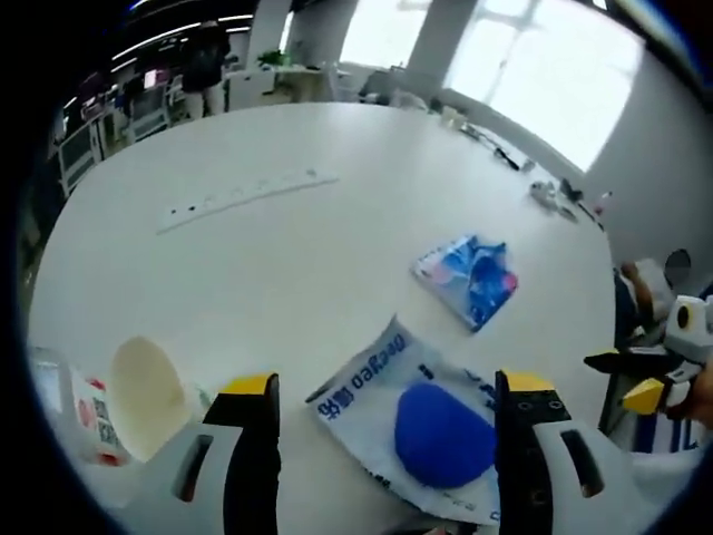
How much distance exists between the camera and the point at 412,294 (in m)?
0.253

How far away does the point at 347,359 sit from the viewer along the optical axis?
0.628ft

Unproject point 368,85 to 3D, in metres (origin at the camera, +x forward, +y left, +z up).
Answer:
(1.897, 0.111, 2.003)

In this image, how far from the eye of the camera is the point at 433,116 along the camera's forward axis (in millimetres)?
1039

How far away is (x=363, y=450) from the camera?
5.48 inches

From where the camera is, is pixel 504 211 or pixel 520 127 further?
pixel 520 127

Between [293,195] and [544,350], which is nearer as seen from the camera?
[544,350]

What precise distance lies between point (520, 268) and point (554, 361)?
0.166 metres

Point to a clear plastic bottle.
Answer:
(67, 406)

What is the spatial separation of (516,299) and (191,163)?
616 millimetres

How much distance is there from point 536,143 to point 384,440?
7.843 ft

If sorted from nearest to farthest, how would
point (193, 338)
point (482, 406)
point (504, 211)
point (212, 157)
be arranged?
point (193, 338), point (482, 406), point (212, 157), point (504, 211)

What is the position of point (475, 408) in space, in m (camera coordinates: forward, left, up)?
(0.181, -0.089, -0.122)

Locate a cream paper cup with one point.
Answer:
(150, 395)

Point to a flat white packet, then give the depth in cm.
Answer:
(412, 418), 16.1 cm

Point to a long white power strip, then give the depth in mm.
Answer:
[245,195], 286 mm

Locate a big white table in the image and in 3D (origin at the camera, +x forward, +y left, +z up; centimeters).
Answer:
[267, 256], at (23.5, 11.9, 2.0)

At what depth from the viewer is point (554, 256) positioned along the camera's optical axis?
418 millimetres

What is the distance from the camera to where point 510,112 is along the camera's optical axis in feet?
5.174

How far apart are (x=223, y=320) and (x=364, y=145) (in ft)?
1.544

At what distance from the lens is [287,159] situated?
372mm

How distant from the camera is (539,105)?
133.9 cm
